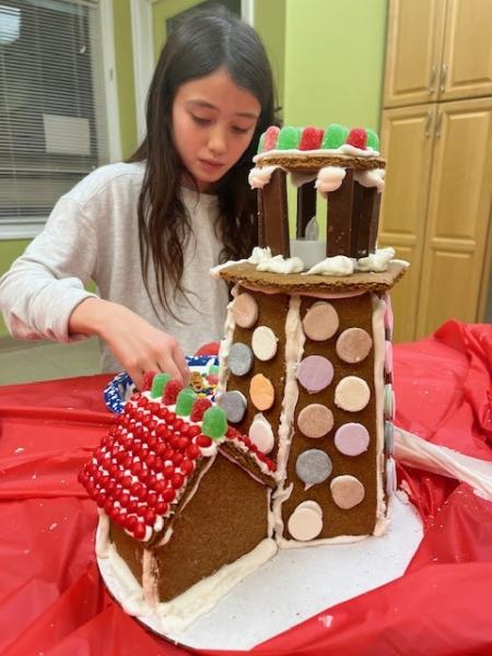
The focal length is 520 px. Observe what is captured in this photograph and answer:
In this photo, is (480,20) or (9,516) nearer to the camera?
(9,516)

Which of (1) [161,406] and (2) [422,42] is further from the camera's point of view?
(2) [422,42]

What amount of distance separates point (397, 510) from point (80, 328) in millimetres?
514

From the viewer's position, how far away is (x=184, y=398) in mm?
516

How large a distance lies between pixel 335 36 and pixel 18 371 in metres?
2.19

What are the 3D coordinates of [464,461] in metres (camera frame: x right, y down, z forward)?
(0.31, 0.19, 0.75)

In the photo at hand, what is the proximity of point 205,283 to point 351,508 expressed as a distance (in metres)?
0.76

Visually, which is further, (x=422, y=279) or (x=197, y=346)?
(x=422, y=279)

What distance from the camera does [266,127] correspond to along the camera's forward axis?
107 centimetres

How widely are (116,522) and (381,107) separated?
248 cm

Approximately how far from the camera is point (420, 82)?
233 centimetres

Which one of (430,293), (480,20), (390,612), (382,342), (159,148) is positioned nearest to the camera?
(390,612)

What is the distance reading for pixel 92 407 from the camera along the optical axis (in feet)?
2.95

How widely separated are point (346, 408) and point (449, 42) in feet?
7.38

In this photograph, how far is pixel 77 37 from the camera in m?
3.00

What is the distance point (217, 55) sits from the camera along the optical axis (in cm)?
91

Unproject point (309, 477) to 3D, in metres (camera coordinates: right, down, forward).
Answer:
(0.07, 0.16, 0.56)

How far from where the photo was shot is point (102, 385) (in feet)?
3.24

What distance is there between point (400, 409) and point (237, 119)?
1.95ft

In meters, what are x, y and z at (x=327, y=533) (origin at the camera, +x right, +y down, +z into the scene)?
(0.09, 0.23, 0.59)

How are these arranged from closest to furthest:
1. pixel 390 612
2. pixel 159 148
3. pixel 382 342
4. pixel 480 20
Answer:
pixel 390 612, pixel 382 342, pixel 159 148, pixel 480 20

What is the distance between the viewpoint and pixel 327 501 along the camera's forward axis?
0.58 m

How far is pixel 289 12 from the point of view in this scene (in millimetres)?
2195
